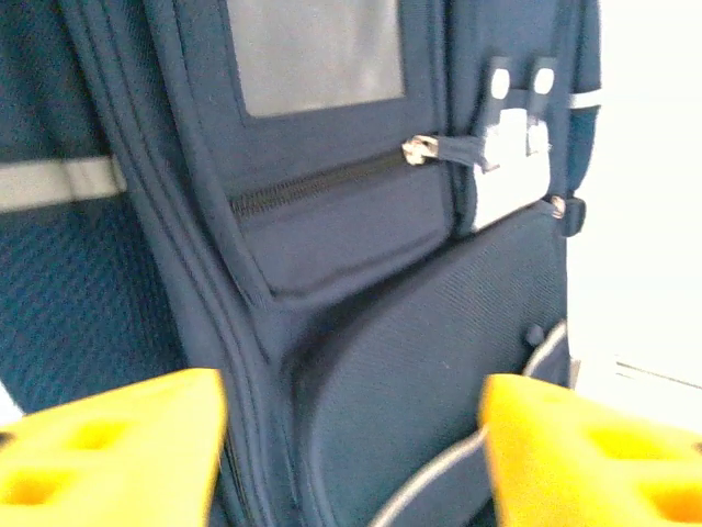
The camera is separated from the pocket zip at pixel (419, 148) by 19.0cm.
The surface at (441, 94) sits 20.0cm from the camera.
The distance from the camera to the surface at (321, 403) exceeds that to the surface at (183, 376) by 7.7cm.
In the comparison between the surface at (78, 74) and the surface at (302, 470), the closer to the camera is the surface at (78, 74).
